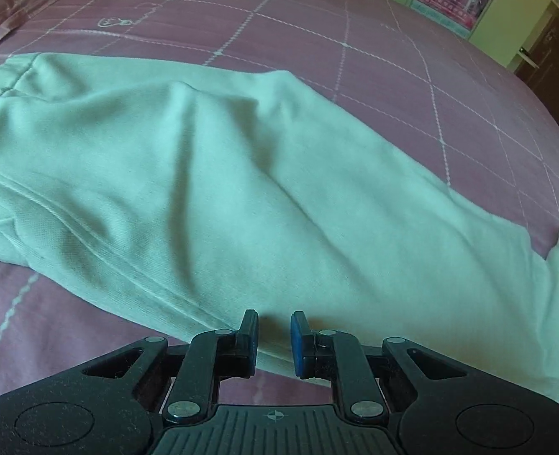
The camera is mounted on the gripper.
Query: Identify the one closer to the camera: the pink quilted bedspread at <401, 58> or the point at <133, 25>.
Result: the point at <133, 25>
Query: From where this photo was taken, how far away is the point at <445, 120>?
Result: 16 in
Query: So is the point at <105, 194> further from the camera than 15 in, would you say?
Result: no
Query: Compared with the point at <88, 99>, is the point at <21, 154> farther from the camera?
Result: no
Query: The point at <202, 276> or the point at <428, 81>: which one is farther away from the camera?
Result: the point at <428, 81>
